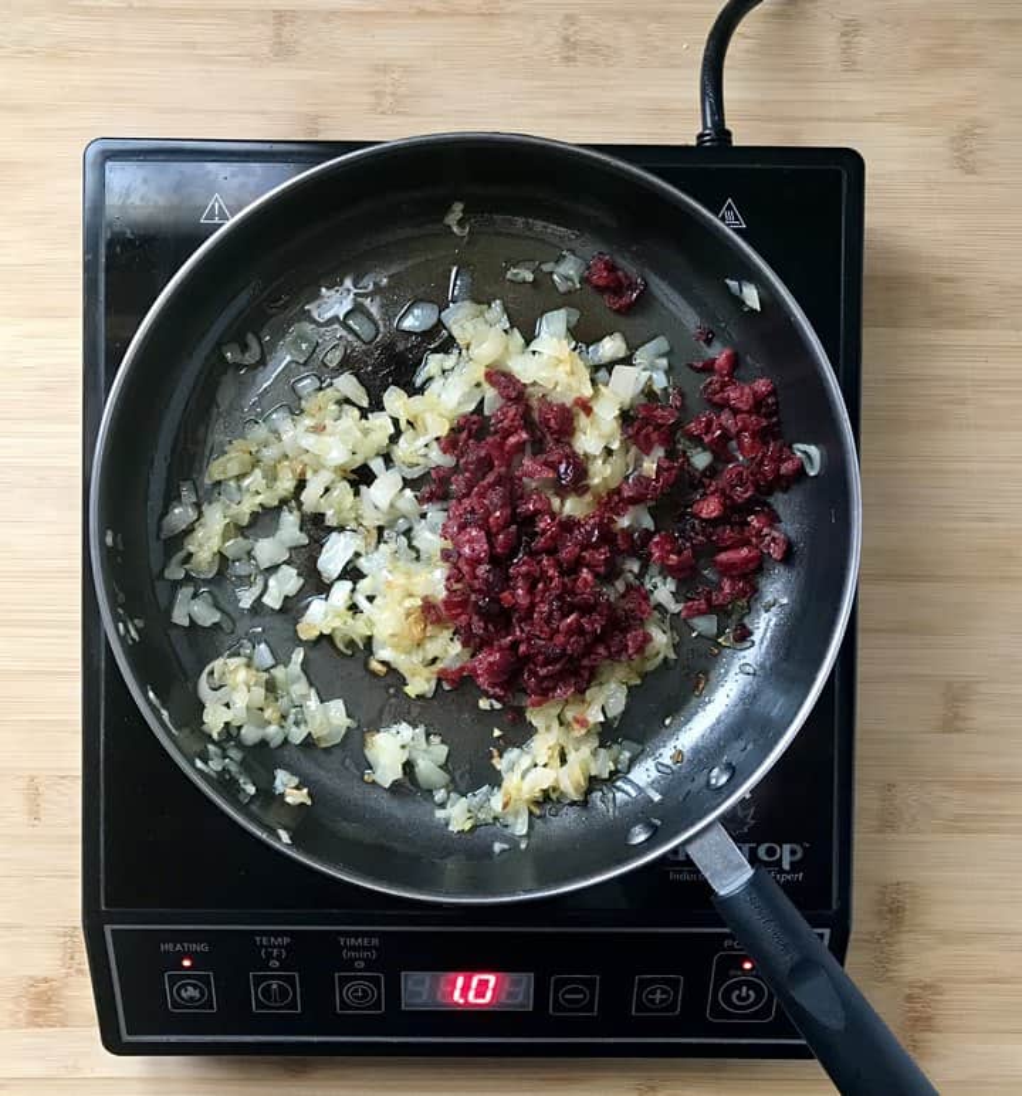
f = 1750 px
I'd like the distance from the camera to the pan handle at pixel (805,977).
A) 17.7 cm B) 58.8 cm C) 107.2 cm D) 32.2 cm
B) 58.8 cm
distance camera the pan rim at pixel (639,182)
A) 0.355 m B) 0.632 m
B) 0.632 m
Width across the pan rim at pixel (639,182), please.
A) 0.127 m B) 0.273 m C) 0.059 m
B) 0.273 m
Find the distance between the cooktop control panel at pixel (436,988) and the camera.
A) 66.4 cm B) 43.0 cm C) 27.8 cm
A) 66.4 cm
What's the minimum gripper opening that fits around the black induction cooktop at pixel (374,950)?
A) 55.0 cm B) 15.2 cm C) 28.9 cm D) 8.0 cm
C) 28.9 cm
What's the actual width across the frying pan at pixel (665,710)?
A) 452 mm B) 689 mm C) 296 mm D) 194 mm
C) 296 mm
